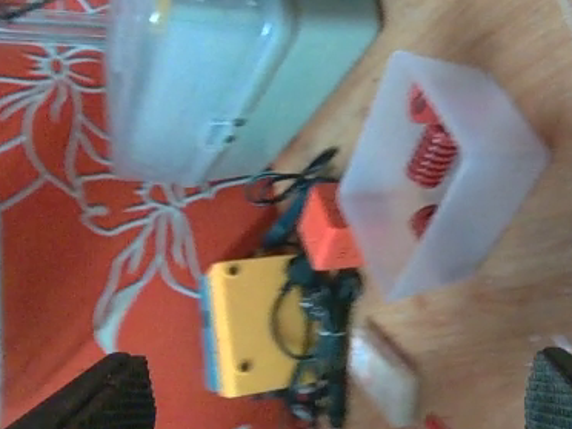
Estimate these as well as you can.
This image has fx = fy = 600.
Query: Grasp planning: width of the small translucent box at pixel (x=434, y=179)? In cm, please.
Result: 12.9 cm
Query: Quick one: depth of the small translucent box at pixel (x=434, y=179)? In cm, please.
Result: 45.3 cm
